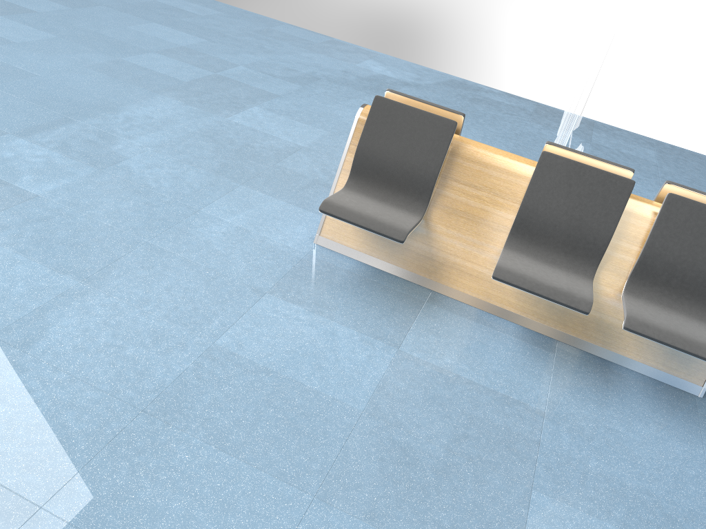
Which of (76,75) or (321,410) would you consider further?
(76,75)

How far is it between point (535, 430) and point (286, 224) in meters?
1.91

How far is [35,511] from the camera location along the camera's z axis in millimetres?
1917

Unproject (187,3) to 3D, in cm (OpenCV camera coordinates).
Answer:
(-228, -361, 845)

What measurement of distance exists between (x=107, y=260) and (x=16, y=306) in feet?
1.70

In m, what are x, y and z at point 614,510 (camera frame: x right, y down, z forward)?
(1.04, 0.98, 2.42)

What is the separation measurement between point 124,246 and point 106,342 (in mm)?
778

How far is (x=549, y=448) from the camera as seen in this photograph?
264cm

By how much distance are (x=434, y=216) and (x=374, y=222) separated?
1.50ft

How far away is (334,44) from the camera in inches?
326

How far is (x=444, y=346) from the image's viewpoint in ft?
10.1

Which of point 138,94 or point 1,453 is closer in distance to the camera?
point 1,453

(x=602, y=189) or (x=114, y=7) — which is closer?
(x=602, y=189)

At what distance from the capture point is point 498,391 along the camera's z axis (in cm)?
289

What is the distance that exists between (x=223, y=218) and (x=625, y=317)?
2289mm

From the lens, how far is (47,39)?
5.85m

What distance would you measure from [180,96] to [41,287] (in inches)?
117

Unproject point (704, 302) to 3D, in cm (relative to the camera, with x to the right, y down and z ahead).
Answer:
(179, 19, 311)

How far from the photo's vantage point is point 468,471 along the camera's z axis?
2.43 metres

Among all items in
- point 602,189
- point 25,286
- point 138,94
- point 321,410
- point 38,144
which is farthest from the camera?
point 138,94

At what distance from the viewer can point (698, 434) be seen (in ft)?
9.65

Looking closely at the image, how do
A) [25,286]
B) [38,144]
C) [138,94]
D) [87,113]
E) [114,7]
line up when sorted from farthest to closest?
[114,7] > [138,94] > [87,113] > [38,144] > [25,286]

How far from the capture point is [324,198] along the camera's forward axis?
424cm
